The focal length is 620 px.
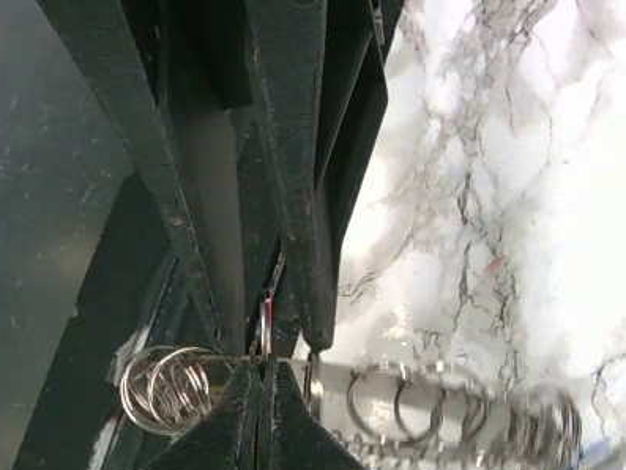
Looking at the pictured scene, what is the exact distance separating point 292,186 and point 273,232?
9.27 inches

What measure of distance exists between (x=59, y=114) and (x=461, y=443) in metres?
0.37

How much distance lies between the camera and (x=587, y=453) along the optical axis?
10.45 inches

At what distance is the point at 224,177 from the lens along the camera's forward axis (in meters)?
0.17

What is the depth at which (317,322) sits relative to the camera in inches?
5.64

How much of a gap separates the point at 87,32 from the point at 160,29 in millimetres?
20

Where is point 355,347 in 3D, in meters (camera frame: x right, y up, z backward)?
(0.022, -0.059, -0.319)

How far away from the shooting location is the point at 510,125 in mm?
343

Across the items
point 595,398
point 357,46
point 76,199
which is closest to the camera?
point 357,46

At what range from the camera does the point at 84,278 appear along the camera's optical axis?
0.39 m

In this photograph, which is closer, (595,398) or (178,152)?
(178,152)

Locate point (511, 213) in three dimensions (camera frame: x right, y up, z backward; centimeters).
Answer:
(10.1, 1.0, -32.2)

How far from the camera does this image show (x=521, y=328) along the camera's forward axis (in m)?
0.30

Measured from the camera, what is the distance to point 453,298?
314mm

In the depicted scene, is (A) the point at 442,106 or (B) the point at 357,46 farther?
(A) the point at 442,106

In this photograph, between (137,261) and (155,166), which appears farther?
(137,261)

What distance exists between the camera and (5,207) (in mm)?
445

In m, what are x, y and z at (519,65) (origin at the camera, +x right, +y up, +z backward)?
(0.114, 0.093, -0.356)

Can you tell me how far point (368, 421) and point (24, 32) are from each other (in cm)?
43.3

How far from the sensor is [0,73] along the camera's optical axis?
509 mm

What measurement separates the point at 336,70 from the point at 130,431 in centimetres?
26.4

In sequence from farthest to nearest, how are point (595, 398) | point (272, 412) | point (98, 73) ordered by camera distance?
point (595, 398) → point (98, 73) → point (272, 412)

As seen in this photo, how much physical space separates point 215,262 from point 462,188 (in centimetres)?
21.7
